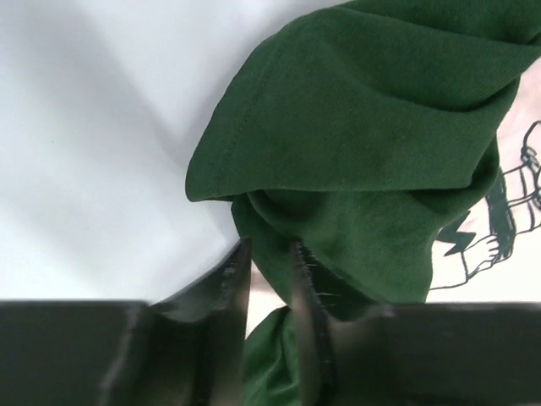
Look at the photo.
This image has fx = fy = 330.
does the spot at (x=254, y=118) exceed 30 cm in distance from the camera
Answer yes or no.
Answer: No.
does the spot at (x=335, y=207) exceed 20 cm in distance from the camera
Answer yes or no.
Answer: No.
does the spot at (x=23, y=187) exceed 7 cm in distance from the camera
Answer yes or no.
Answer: Yes.
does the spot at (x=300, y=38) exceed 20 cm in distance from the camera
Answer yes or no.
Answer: No.
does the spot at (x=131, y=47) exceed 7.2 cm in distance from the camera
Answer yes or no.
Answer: Yes.
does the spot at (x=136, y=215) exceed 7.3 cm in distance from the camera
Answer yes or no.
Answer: Yes.
